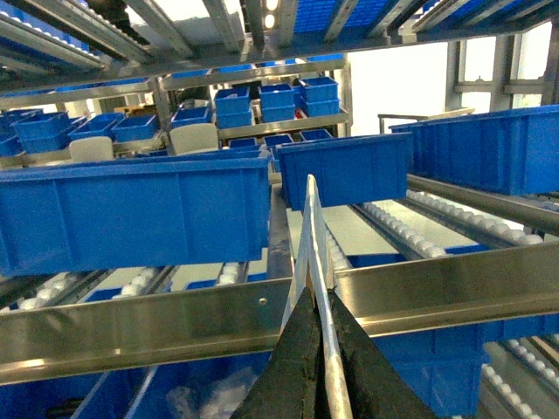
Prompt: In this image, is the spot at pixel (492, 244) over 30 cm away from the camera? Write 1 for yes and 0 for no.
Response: 1

